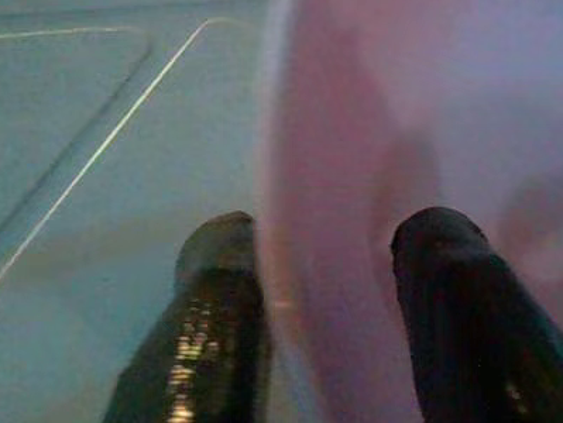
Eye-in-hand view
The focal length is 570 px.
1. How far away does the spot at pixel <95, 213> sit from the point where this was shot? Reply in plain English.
The depth is 10.3 cm.
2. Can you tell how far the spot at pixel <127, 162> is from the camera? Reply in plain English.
Looks like 10.9 cm.
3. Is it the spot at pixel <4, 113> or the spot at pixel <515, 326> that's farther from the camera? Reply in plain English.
Farther: the spot at pixel <4, 113>
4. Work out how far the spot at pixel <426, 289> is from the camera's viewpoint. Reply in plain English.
Roughly 7.8 cm.
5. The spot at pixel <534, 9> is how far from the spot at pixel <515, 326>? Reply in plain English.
Close to 8.2 cm.
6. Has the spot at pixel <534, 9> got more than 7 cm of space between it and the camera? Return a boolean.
true
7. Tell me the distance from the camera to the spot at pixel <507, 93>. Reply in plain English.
It's about 12.4 cm away.
